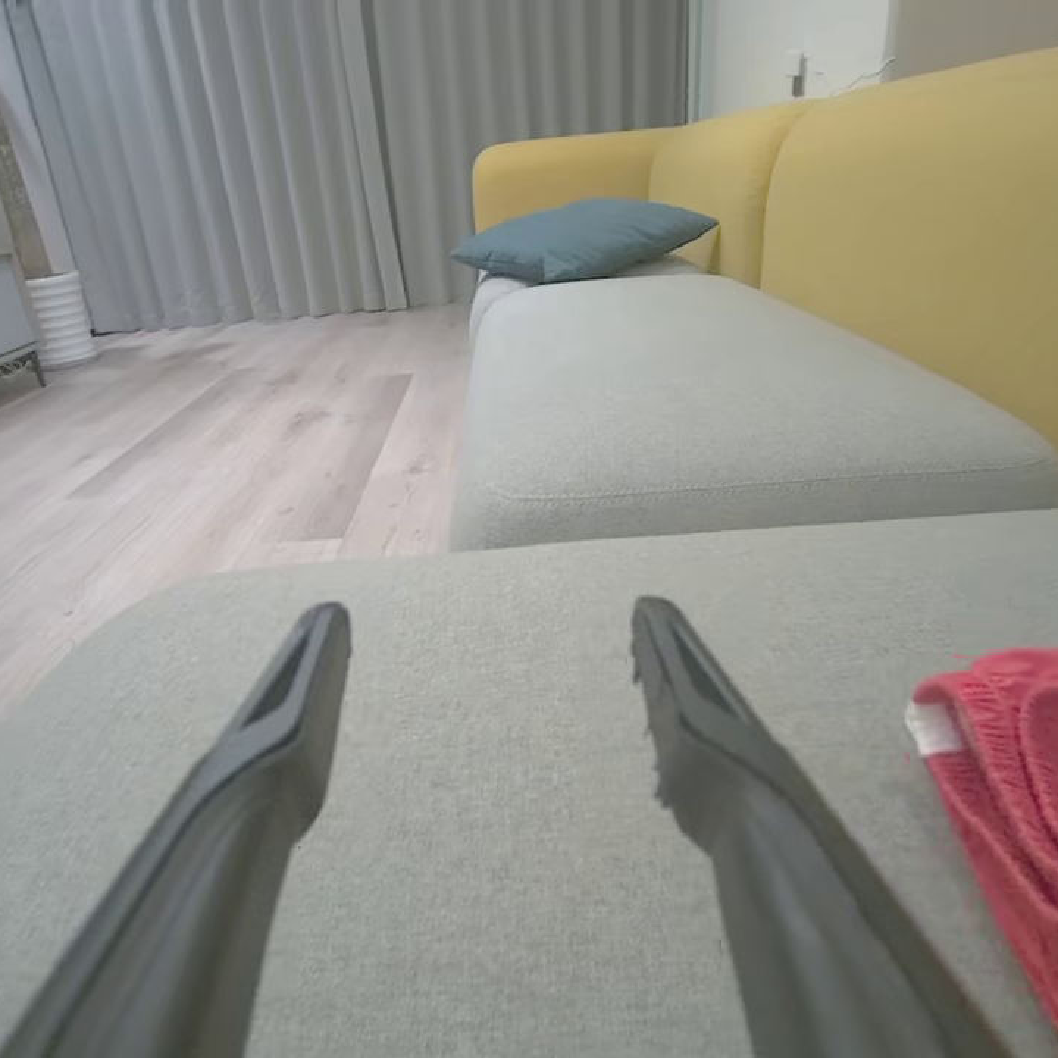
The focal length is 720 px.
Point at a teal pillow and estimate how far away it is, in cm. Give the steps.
Pixel: (581, 240)
Opposite edges: (481, 268), (694, 211)
Size in pixels = √((694 − 481)² + (268 − 211)²) = 220 px
Actual size ≈ 52.5 cm
Depth = focal length × actual size ÷ size in pixels = 720 × 52.5 ÷ 220 = 171.8 cm
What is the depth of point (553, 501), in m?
0.64
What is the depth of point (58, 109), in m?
3.29
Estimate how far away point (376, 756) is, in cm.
30.4
